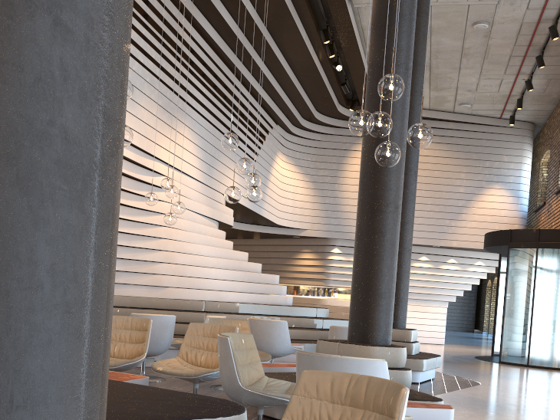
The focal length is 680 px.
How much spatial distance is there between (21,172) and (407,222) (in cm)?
976

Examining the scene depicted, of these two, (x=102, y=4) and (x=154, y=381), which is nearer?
(x=102, y=4)

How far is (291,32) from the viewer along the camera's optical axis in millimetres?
12676

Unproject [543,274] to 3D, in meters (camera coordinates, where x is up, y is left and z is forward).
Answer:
(-1.28, -5.22, 13.38)

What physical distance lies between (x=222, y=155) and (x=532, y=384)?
6.62m

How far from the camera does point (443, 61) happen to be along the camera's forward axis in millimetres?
14610

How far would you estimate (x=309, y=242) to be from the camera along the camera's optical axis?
732 inches

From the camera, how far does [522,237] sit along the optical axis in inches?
543

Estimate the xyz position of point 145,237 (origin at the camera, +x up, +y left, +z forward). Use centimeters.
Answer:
(-41, 197, 992)

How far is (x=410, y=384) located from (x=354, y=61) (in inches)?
395

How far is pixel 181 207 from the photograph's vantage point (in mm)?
8645

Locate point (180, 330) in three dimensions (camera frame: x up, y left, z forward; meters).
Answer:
(-1.79, 1.48, 9.90)

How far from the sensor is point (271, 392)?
4.39 meters

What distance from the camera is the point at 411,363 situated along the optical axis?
8952 mm

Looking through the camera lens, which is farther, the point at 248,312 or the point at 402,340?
the point at 248,312

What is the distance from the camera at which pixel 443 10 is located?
12235mm

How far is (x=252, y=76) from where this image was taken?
14.0m

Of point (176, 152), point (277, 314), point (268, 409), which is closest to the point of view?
point (268, 409)

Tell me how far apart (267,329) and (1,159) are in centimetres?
809

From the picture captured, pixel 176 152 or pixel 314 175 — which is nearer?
pixel 176 152

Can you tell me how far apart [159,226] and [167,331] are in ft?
9.39

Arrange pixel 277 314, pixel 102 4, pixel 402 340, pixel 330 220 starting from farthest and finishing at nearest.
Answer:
pixel 330 220 → pixel 277 314 → pixel 402 340 → pixel 102 4

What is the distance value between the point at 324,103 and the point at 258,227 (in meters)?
3.54
